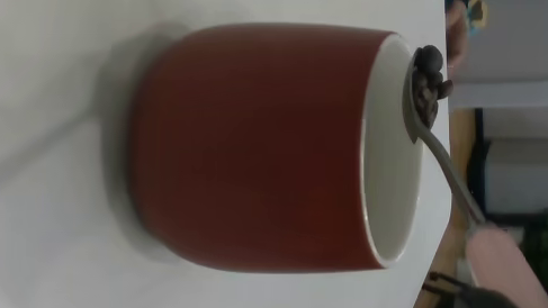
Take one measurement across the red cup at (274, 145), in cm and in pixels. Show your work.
Actual size ≈ 8.6 cm
Edges: (274, 24), (274, 272)
Apparent size = 272 - 24 = 248 px
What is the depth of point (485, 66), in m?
1.59
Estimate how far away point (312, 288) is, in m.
0.42
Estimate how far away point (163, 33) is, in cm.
26.4
